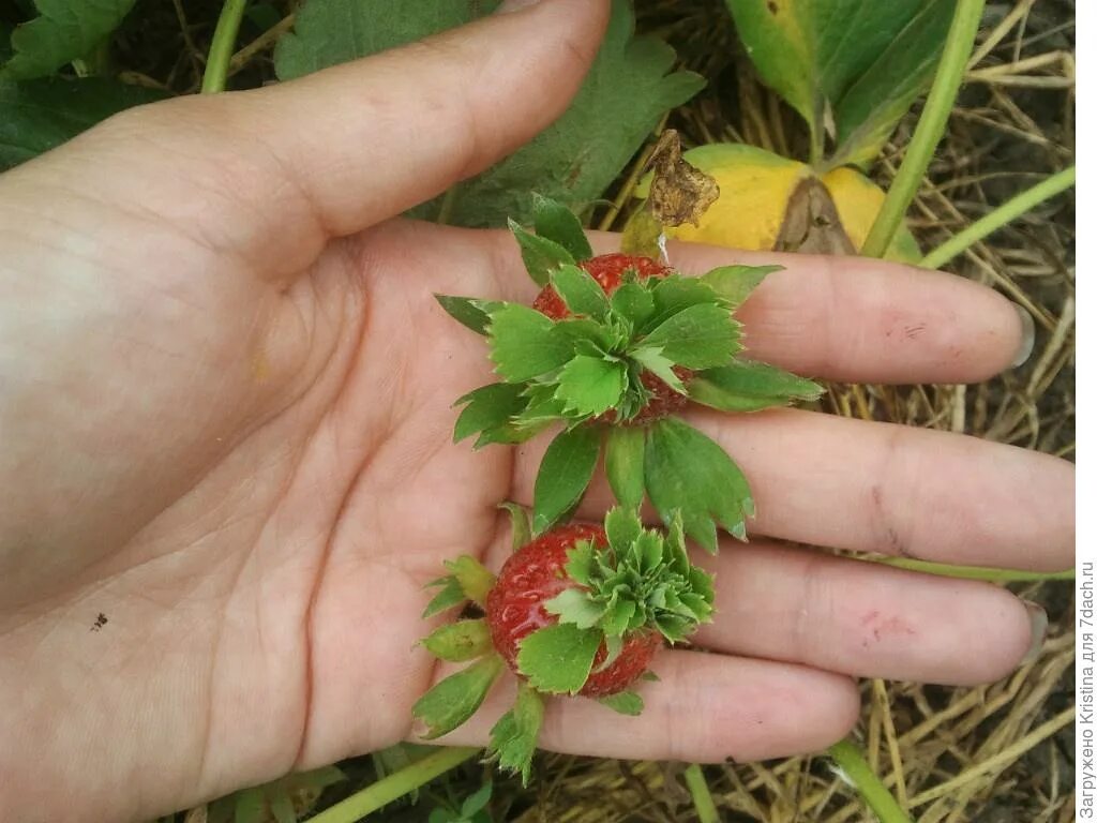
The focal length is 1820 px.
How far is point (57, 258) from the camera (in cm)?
23.5
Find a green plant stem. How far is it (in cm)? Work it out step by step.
Pixel: (975, 570)
Endpoints: (870, 562), (1071, 580)
Size in the image = √((1071 − 870)² + (580 − 562)²) = 202 px
Physical size ≈ 3.2 cm
Depth = focal length × physical size ÷ size in the image = 1820 × 3.2 ÷ 202 = 28.8 cm
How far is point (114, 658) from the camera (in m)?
0.254
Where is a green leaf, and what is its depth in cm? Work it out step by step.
Pixel: (749, 387)
Endpoints: (689, 386), (822, 387)
Size in the image = √((822 − 689)² + (387 − 386)²) = 133 px
Physical size ≈ 1.9 cm
Depth = focal length × physical size ÷ size in the image = 1820 × 1.9 ÷ 133 = 26.0 cm
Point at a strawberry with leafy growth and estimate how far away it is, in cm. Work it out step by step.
Pixel: (622, 375)
Endpoints: (441, 296), (750, 497)
Size in the image = √((750 − 441)² + (497 − 296)²) = 369 px
Physical size ≈ 5.1 cm
Depth = focal length × physical size ÷ size in the image = 1820 × 5.1 ÷ 369 = 25.2 cm
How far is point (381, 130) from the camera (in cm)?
24.6
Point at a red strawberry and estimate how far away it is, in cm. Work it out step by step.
Pixel: (545, 585)
Endpoints: (508, 558), (631, 682)
Size in the image = √((631 − 508)² + (682 − 558)²) = 175 px
Physical size ≈ 2.4 cm
Depth = focal length × physical size ÷ size in the image = 1820 × 2.4 ÷ 175 = 25.0 cm
